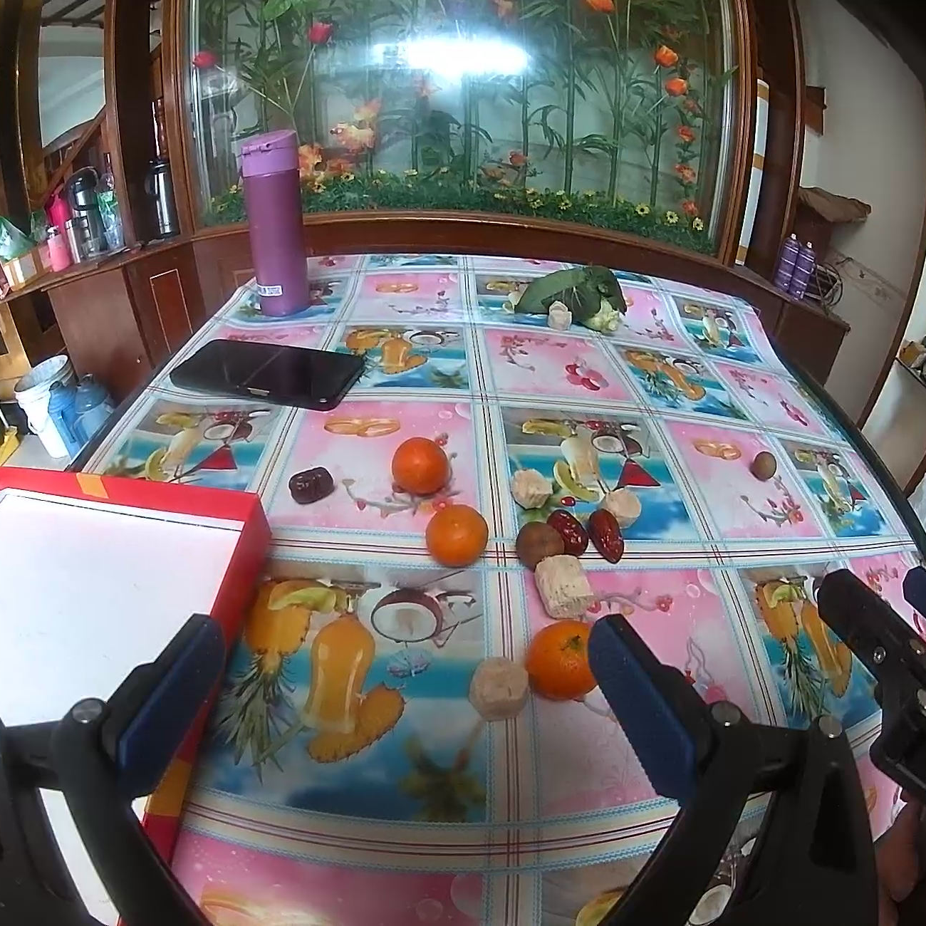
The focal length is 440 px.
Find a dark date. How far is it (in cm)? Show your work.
Pixel: (310, 485)
Edge pixels: (290, 493), (333, 479)
Apparent size = sqrt((333 - 290)^2 + (493 - 479)^2) = 45 px
Real size ≈ 2.7 cm
Depth = focal length * real size / apparent size = 440 * 2.7 / 45 = 26.4 cm
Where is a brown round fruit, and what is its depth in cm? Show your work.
Pixel: (540, 545)
Edge pixels: (516, 554), (558, 532)
Apparent size = sqrt((558 - 516)^2 + (554 - 532)^2) = 47 px
Real size ≈ 2.4 cm
Depth = focal length * real size / apparent size = 440 * 2.4 / 47 = 22.5 cm
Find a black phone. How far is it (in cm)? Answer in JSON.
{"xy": [270, 372], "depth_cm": 34.8}
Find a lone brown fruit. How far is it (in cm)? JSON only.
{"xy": [763, 465], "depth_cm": 26.5}
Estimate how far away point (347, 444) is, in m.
0.297
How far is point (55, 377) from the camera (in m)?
1.303
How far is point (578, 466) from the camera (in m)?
0.281
